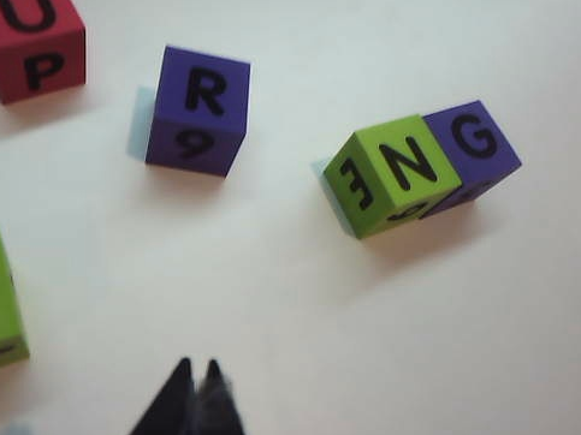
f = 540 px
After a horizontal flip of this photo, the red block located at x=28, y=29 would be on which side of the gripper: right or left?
Right
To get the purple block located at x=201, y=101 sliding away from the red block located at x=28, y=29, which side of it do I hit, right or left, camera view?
Left
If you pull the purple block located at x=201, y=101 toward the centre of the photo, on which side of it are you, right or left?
Right
